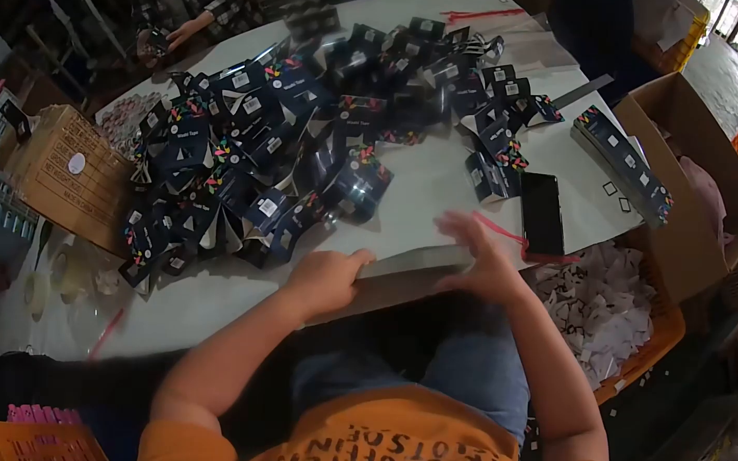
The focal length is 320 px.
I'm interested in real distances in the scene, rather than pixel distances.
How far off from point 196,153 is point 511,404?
2.108 ft

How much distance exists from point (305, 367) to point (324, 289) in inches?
9.53

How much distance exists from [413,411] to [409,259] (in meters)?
0.20

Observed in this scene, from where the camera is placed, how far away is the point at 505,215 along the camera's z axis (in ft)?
1.64

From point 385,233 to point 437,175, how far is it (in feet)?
0.46

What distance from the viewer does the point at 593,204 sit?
488 millimetres

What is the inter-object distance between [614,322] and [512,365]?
20.18 inches

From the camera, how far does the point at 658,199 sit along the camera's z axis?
43.8 cm

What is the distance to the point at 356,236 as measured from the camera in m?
0.52

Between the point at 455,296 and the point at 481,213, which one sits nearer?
the point at 481,213

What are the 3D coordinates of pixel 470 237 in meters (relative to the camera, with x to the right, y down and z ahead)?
(0.133, 0.008, 0.406)

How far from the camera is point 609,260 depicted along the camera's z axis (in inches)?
29.18

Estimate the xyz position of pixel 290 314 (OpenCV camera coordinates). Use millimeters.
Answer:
(-94, 99, 362)

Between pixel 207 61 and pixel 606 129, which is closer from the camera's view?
pixel 606 129

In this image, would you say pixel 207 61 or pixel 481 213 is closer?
pixel 481 213

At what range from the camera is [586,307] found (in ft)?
2.42

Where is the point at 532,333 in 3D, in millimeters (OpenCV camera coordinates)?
(205, 128, 347)

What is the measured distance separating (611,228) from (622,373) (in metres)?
0.46

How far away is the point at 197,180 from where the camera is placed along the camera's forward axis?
49.9cm

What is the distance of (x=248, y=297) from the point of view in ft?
1.69

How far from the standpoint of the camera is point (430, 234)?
1.659 feet
